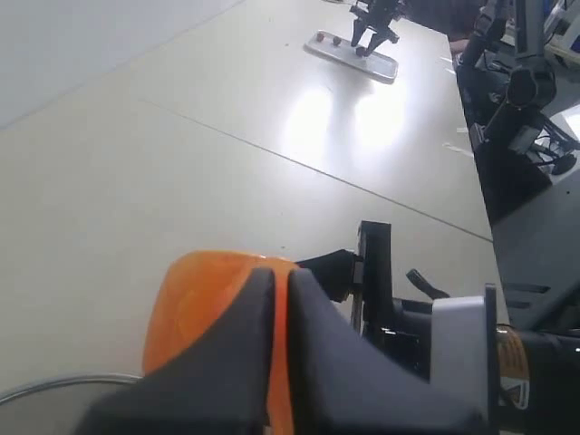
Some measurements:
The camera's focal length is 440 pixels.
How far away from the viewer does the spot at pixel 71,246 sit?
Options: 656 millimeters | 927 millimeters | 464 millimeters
464 millimeters
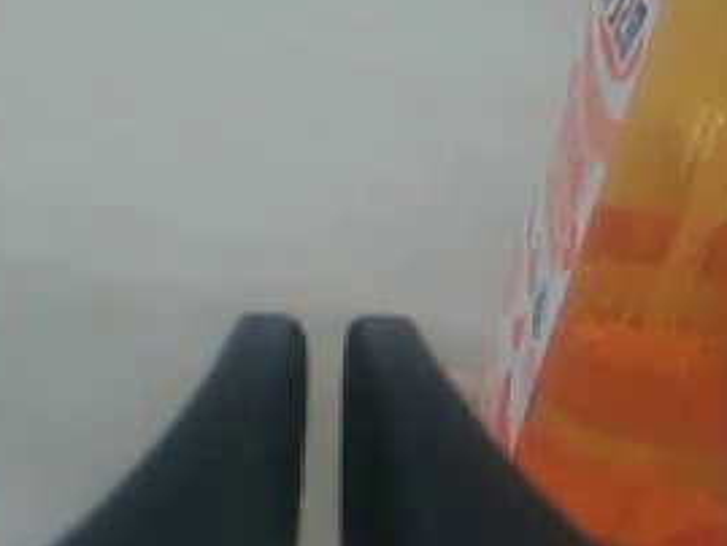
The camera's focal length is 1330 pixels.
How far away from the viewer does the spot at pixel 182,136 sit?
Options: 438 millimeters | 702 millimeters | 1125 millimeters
438 millimeters
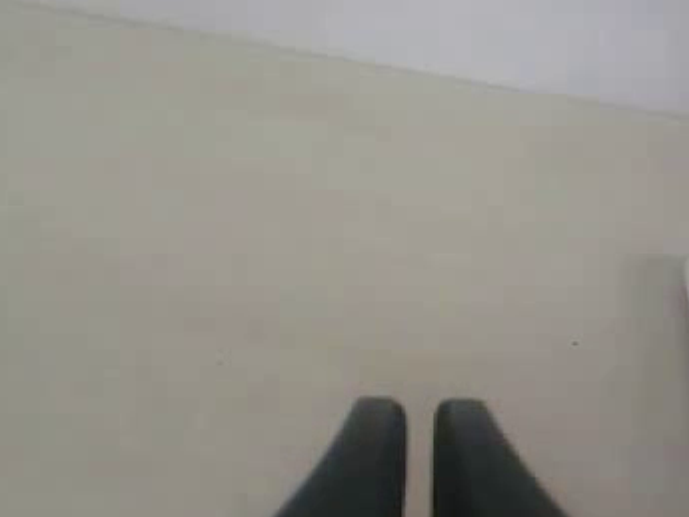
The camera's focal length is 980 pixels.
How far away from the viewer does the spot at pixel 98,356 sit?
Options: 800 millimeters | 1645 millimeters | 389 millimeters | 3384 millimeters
389 millimeters
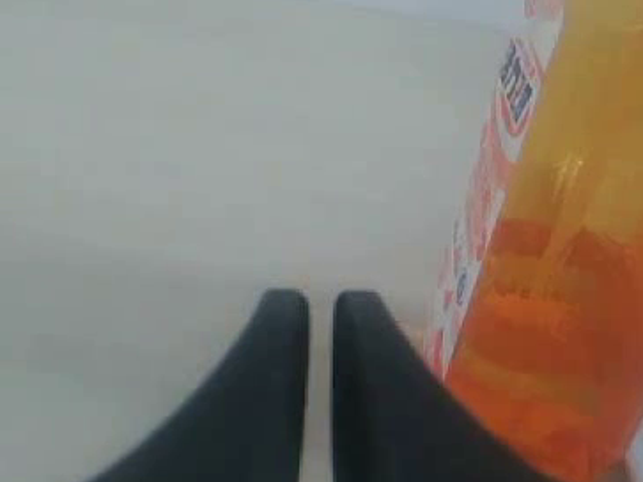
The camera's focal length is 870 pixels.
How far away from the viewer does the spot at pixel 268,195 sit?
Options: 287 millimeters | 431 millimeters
431 millimeters
